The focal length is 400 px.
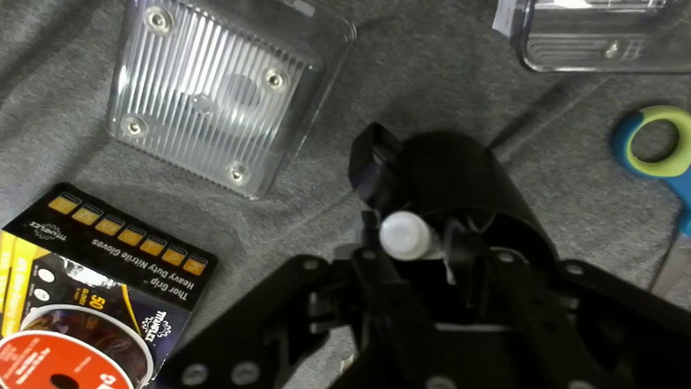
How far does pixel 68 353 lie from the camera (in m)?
0.266

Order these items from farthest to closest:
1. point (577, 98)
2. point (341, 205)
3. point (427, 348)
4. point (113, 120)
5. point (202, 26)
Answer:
point (341, 205) → point (577, 98) → point (113, 120) → point (202, 26) → point (427, 348)

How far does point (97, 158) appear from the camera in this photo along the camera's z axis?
0.943 ft

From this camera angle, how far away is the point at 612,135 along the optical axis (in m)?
0.249

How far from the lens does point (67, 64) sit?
9.89 inches

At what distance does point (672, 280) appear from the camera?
30.4cm

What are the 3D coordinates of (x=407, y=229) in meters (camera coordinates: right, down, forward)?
(0.024, 0.013, 0.151)

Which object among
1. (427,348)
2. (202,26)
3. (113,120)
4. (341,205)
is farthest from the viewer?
(341,205)

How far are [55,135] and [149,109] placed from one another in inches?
5.91

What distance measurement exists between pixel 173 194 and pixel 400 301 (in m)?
0.248

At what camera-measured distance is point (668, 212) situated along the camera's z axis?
10.93 inches

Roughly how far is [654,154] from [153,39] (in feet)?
0.968

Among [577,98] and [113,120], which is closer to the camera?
[113,120]

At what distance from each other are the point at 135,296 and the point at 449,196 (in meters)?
0.225

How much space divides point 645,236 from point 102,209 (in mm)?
405

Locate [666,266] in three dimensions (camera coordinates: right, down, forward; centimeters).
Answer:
(24.1, 5.2, 29.7)

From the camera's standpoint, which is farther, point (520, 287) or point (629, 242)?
point (629, 242)

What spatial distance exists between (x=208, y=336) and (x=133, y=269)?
226 mm

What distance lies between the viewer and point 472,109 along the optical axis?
248 mm

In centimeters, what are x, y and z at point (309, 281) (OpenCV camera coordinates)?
(-1.0, 2.4, 11.1)

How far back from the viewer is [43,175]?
0.297 m

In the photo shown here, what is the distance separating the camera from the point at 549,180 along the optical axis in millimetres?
271
